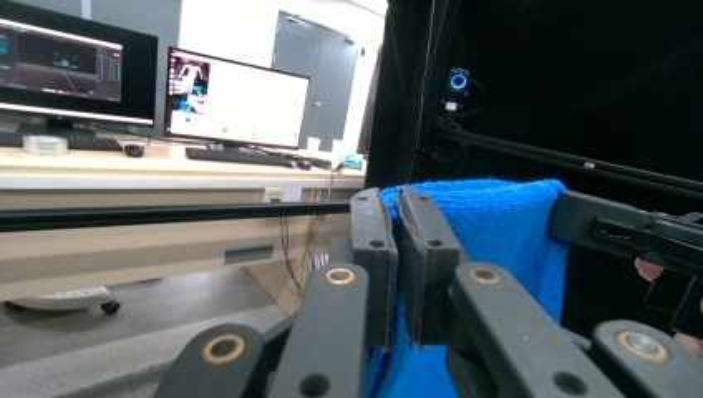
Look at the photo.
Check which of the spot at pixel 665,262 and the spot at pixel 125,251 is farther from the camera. the spot at pixel 125,251
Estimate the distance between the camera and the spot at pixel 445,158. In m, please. 1.43 metres
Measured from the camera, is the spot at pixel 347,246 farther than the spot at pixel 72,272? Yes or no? no
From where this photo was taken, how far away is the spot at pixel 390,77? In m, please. 1.31 metres
